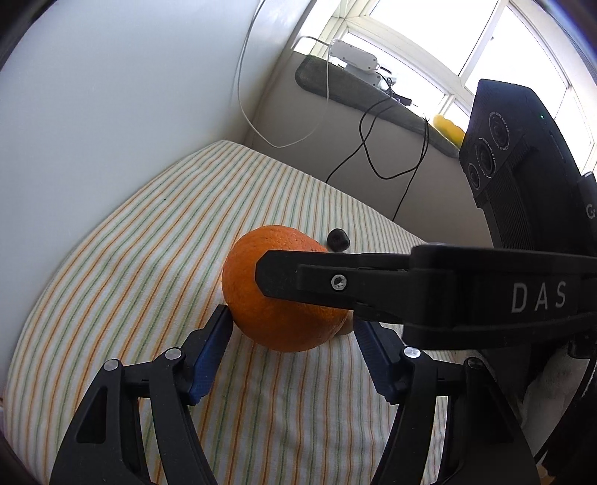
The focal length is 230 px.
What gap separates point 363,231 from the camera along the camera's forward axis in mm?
291

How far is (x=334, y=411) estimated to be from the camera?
0.120m

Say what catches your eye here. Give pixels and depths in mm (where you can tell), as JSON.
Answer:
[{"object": "white cable", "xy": [246, 118]}, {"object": "orange", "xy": [274, 320], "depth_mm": 94}, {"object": "bright window", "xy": [429, 41]}]

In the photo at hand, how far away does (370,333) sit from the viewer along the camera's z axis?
0.090 m

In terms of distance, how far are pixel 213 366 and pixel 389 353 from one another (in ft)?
0.227

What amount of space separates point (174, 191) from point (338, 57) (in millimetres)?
482

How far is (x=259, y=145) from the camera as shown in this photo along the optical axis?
490 mm

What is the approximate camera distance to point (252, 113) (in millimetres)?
429

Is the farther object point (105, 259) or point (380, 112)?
point (380, 112)

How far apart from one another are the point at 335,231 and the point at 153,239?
0.173m

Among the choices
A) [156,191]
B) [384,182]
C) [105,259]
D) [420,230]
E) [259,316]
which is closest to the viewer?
[259,316]

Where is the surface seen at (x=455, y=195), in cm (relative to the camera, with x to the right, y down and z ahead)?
(42.0, -13.8, 48.3)

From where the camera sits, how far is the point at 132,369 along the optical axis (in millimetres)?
60

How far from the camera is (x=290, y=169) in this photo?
32.8 centimetres

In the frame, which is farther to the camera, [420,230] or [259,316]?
[420,230]

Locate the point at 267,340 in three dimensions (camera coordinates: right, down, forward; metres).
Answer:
(-0.012, 0.043, 0.100)

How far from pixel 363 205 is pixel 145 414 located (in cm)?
36.3

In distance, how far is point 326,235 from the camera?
254 millimetres
